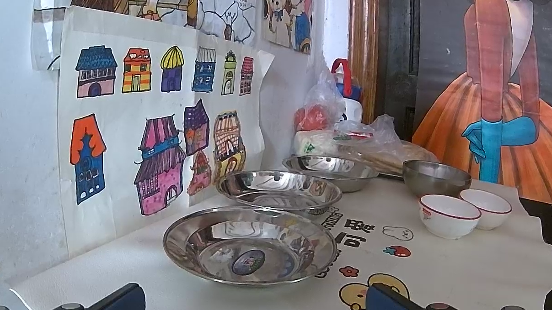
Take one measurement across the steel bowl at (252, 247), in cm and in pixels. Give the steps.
Real size ≈ 15.8 cm
Opposite edges: (163, 239), (336, 253)
Size in pixels = √((336 − 163)² + (253 − 239)²) = 174 px
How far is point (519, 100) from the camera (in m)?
0.774
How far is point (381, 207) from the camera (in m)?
0.482
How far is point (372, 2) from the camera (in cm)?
70.8
